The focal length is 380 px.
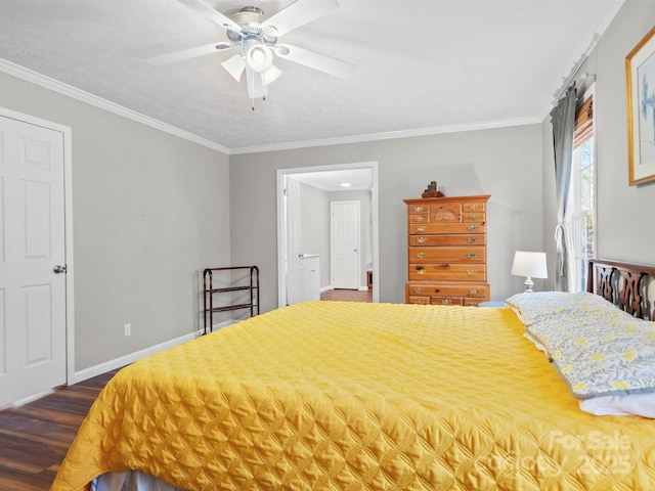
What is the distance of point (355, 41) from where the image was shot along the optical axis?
2453mm

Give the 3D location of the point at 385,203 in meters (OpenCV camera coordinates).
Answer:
(0.69, -0.51, 4.61)

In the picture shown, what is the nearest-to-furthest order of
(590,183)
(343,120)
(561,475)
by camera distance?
(561,475) < (590,183) < (343,120)

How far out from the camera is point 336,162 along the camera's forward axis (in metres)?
4.80

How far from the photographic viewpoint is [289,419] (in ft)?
4.22

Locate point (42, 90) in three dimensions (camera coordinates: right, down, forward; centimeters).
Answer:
(-223, -121, 300)

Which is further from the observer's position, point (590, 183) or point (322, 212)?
point (322, 212)

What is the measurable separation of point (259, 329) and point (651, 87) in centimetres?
229

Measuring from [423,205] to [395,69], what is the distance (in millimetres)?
1555

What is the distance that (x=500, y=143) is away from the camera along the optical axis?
418cm

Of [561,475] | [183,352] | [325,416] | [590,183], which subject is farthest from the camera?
[590,183]

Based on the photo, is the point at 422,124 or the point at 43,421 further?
the point at 422,124

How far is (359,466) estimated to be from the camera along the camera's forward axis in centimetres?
118

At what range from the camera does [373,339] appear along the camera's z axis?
6.51 feet

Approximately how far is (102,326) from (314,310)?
2093 mm

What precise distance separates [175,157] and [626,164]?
13.4ft

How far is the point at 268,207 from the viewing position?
5094 millimetres

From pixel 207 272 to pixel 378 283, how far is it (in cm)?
212

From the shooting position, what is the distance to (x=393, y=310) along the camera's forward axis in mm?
2723

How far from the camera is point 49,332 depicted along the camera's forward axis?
3.07 m

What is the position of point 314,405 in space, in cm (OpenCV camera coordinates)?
(-4, 53, 128)

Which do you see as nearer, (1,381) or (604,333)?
(604,333)

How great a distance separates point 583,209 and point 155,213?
156 inches
